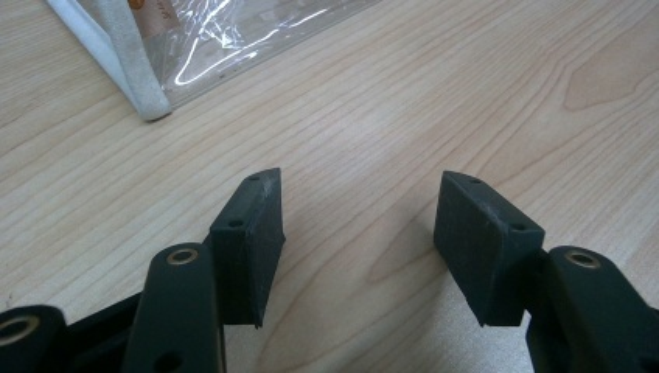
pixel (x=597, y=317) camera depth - 0.049 m
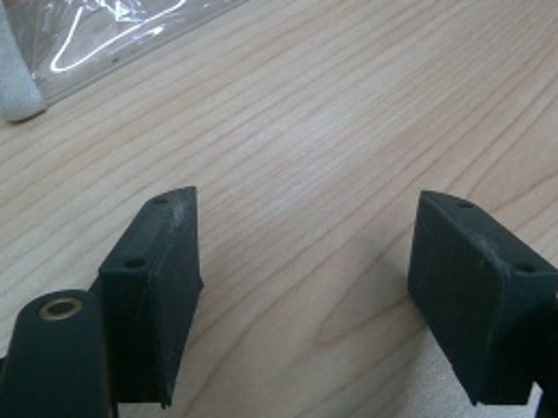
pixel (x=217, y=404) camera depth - 0.095 m
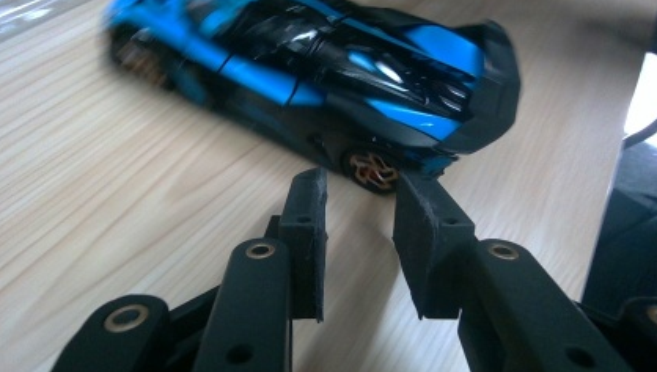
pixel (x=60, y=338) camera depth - 0.088 m
